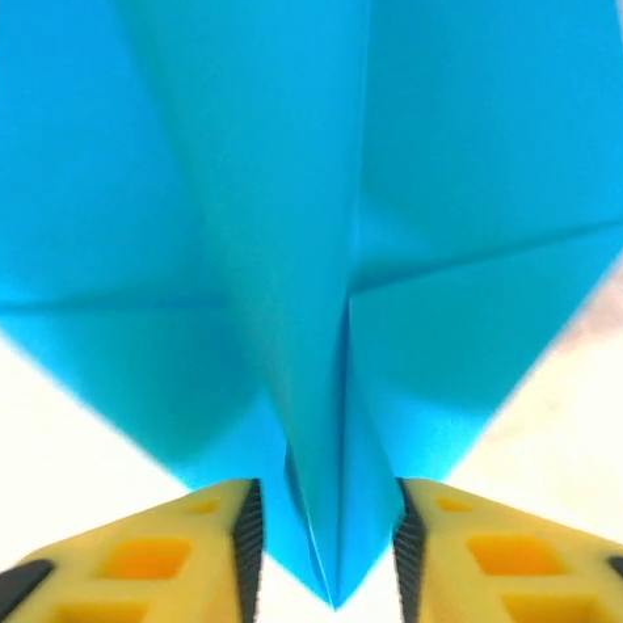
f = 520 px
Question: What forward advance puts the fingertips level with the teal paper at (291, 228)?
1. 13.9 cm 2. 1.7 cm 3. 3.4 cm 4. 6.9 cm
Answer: 2. 1.7 cm

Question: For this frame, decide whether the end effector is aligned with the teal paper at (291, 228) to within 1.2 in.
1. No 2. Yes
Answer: 1. No

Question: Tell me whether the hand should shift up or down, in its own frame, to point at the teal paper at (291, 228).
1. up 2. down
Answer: 1. up

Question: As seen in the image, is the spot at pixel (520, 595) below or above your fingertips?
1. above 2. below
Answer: 2. below

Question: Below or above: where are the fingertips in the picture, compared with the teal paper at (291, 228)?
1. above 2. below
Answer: 2. below

